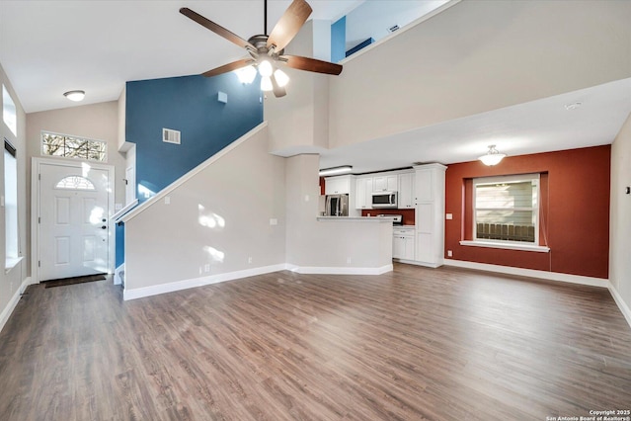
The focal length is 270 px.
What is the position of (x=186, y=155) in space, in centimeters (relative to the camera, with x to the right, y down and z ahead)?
(-281, -118, 579)

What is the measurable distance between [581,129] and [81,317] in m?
7.03

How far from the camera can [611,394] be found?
1901 millimetres

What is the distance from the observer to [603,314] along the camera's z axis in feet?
11.0

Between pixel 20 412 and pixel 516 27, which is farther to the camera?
pixel 516 27

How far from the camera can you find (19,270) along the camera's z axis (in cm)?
390

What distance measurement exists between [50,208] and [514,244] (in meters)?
8.95

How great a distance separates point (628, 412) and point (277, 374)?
236 cm

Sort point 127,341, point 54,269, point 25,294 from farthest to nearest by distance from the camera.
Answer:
point 54,269 → point 25,294 → point 127,341

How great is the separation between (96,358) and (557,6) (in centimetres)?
546

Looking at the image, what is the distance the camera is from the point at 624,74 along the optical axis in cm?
237

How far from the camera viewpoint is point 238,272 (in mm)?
5041

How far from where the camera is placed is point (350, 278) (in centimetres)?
512

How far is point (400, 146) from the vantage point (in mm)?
4776

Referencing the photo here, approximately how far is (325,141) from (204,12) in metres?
2.56

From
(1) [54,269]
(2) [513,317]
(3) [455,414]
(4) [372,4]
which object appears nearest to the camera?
(3) [455,414]

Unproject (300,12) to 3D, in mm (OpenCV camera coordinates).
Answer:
(-120, -1595, 2158)

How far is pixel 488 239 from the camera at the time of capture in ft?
20.1

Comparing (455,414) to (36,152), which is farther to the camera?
(36,152)

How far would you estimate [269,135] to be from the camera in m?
5.48

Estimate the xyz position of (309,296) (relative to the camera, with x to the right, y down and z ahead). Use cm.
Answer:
(-9, 130, 401)

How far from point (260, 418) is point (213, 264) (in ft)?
11.1

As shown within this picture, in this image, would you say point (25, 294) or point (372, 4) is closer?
point (25, 294)
